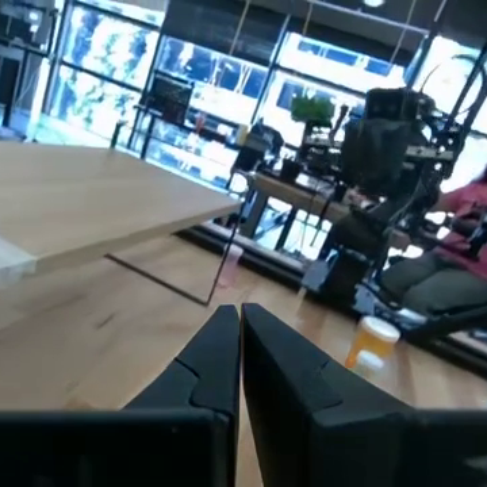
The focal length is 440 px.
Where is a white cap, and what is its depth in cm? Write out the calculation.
Pixel: (372, 323)
Opposite edges: (363, 318), (398, 340)
Size in the image = sqrt((398 - 363)^2 + (340 - 318)^2) = 41 px
True size ≈ 4.7 cm
Distance = focal length * true size / size in the image = 440 * 4.7 / 41 = 50.4 cm
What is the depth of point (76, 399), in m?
0.35
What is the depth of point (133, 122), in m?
4.28
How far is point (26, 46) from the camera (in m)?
3.83
